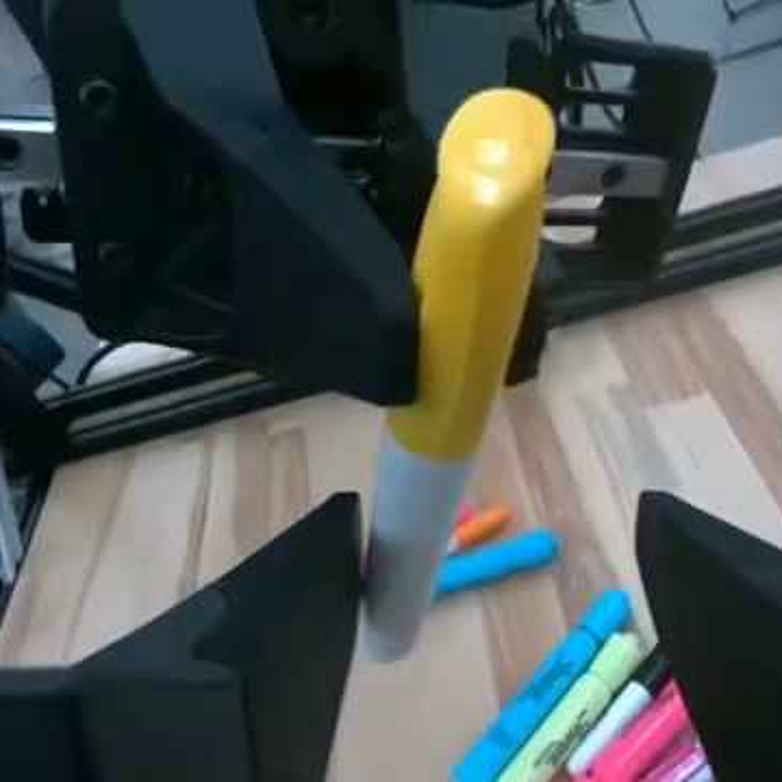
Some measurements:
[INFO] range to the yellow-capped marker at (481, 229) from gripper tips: 5.7 cm
